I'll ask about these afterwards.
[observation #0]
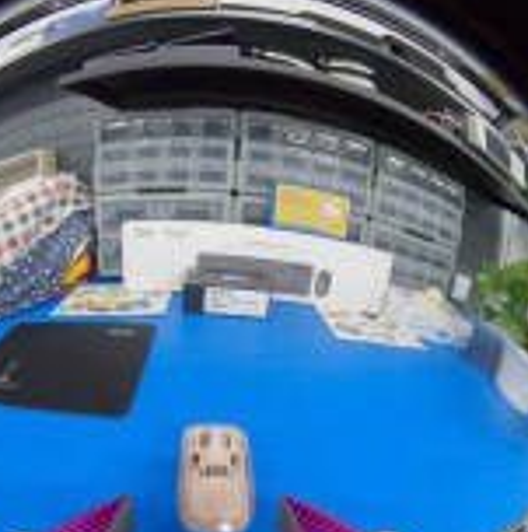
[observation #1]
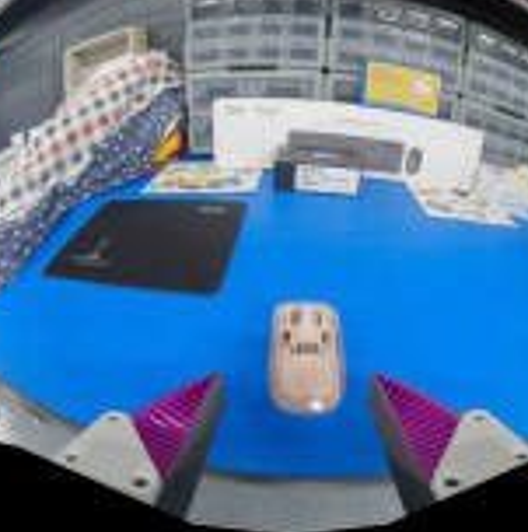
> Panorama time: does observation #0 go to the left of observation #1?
no
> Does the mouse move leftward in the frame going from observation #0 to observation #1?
no
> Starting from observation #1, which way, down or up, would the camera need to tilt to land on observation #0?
up
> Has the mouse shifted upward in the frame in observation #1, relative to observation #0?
yes
